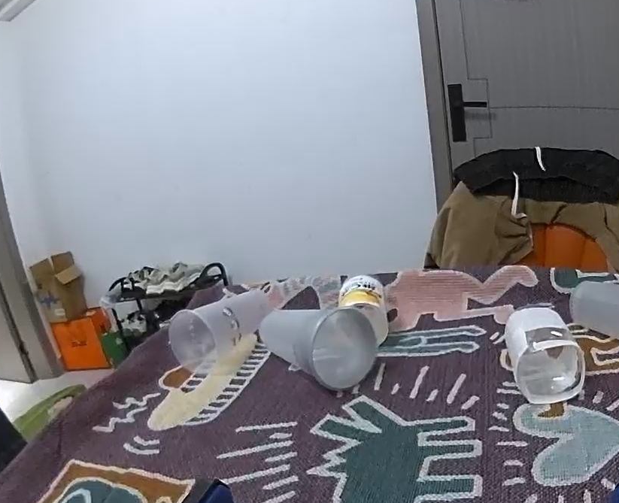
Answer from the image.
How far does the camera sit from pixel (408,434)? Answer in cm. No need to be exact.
~37 centimeters

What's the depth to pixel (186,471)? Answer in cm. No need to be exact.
~39 centimeters

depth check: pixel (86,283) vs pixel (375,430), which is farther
pixel (86,283)

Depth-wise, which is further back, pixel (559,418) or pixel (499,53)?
pixel (499,53)

